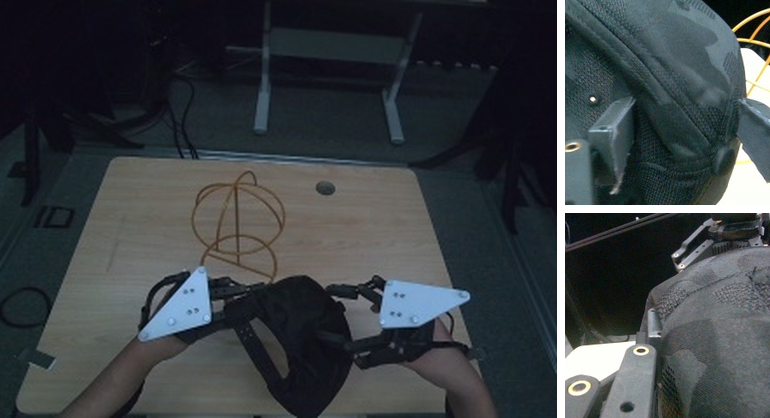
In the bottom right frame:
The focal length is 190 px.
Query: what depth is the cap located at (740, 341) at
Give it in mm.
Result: I'd estimate 67 mm.
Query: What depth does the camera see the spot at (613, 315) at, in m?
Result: I'd estimate 1.514 m.
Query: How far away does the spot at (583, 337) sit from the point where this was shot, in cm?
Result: 156.3 cm.
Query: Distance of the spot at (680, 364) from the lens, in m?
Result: Close to 0.076 m.
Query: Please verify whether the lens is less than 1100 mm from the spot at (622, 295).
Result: no
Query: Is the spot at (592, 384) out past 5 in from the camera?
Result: no
